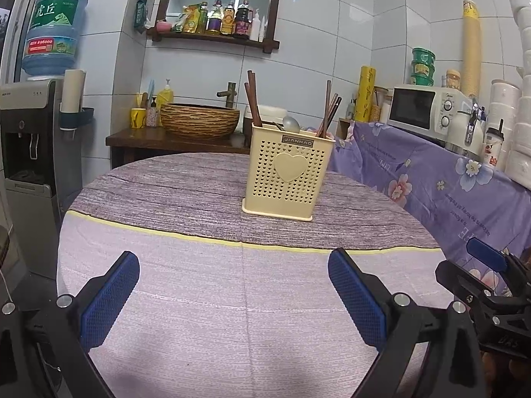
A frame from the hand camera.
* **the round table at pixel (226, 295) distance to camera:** 9 inches
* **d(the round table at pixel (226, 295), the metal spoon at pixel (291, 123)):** 12 inches
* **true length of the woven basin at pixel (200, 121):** 14 inches
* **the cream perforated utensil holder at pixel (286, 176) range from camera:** 15 inches
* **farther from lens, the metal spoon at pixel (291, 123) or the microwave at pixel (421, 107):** the microwave
